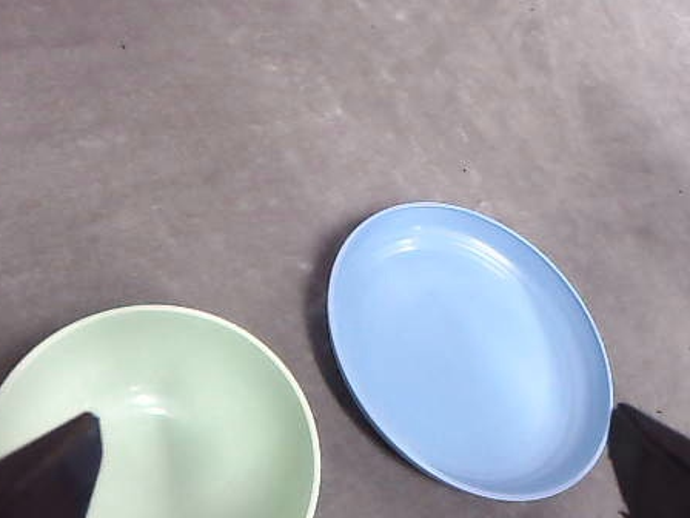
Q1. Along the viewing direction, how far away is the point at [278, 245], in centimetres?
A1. 43.4 centimetres

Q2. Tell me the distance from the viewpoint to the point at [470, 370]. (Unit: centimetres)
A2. 43.2 centimetres

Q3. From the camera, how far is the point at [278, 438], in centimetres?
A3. 33.6 centimetres

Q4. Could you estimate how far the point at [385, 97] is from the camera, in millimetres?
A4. 557 millimetres

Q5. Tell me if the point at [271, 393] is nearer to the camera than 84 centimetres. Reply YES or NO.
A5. YES

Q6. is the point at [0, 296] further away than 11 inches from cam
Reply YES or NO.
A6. YES

